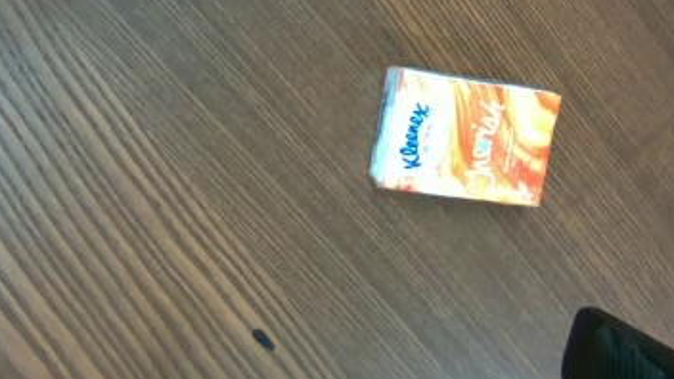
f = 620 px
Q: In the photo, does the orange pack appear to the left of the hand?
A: No.
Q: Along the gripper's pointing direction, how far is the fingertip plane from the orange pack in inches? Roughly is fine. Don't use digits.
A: Seven inches.
